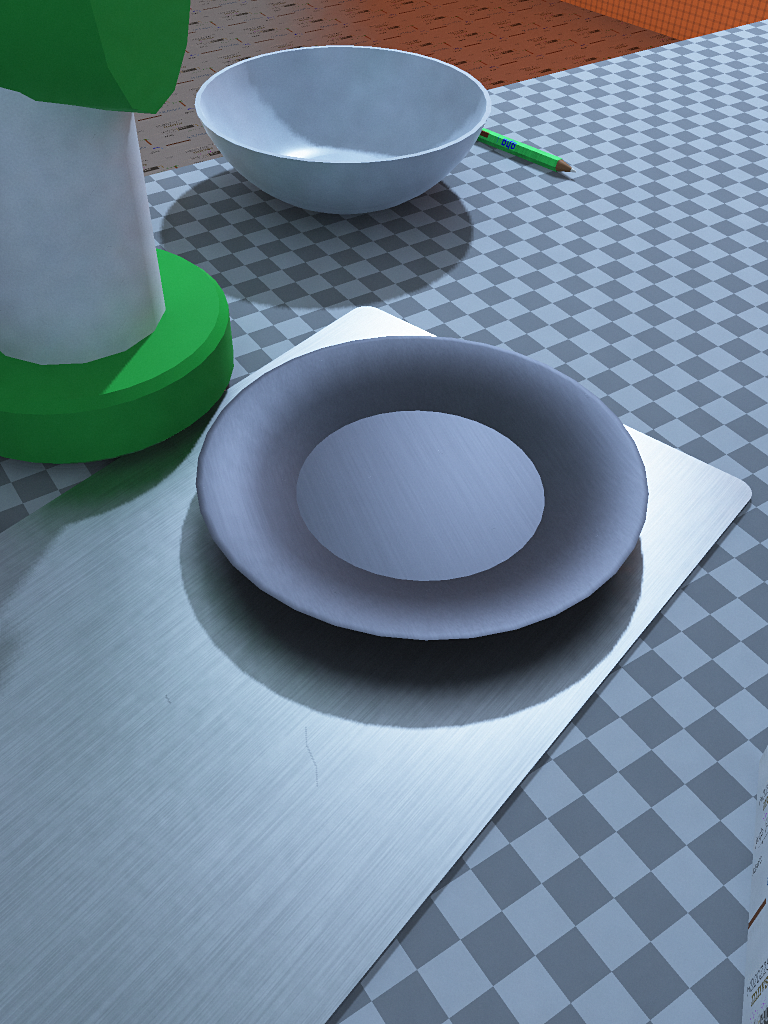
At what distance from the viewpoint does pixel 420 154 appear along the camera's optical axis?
0.54m

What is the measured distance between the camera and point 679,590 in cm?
38.3

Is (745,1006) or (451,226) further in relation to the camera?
(451,226)

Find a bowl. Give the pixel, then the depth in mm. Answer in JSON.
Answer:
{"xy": [343, 124], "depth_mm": 661}

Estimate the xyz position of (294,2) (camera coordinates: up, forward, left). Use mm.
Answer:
(1818, 3447, 319)

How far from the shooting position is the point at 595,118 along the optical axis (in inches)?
28.00

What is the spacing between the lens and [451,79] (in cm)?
63.0

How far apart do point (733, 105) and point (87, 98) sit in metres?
0.56

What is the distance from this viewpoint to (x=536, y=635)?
0.36m

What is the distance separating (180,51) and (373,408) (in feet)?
0.55

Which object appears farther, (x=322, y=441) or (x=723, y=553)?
(x=322, y=441)

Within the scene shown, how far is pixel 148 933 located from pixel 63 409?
0.21m

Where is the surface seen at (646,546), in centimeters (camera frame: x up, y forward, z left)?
(-1.4, 39.6, -10.8)

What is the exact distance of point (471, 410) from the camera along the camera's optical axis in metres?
0.45

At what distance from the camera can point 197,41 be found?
315.1 cm

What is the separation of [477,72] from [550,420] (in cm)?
289.4

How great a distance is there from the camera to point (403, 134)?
0.65 metres

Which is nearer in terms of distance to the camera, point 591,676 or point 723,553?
point 591,676
